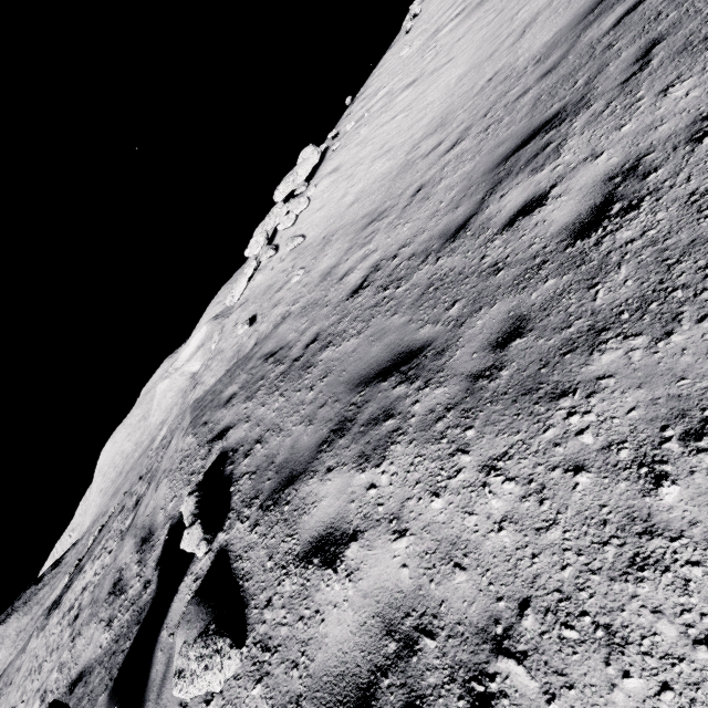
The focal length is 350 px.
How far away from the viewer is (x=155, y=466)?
1789 centimetres

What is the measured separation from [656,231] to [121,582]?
8.77 m

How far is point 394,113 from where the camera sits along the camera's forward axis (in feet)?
44.8

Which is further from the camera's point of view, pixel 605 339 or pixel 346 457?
pixel 346 457

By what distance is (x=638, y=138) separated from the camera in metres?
3.34

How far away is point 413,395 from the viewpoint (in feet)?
11.1

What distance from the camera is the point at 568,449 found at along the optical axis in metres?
2.00

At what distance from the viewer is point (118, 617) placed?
18.0ft

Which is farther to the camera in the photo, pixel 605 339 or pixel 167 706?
pixel 167 706

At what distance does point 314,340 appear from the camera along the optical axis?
6.50 meters

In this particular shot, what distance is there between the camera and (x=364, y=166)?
12352 mm

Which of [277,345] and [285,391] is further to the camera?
[277,345]

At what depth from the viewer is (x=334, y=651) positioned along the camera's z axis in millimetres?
2305

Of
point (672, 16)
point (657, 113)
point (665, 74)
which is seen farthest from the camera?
point (672, 16)

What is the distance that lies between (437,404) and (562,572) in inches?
59.0

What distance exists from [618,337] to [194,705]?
4239 millimetres

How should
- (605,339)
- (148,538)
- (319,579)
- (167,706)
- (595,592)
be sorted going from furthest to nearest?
(148,538) > (167,706) > (319,579) > (605,339) > (595,592)

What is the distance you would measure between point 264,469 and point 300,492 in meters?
1.13

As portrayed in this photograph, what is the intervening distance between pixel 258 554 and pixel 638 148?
5.28 m

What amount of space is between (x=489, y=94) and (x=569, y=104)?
4359 millimetres

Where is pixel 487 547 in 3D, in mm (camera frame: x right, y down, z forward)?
(755, 1094, 2006)

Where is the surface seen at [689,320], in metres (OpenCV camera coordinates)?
(1.88, -0.19, 1.99)

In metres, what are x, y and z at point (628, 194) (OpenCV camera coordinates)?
(2.35, -1.37, 3.03)
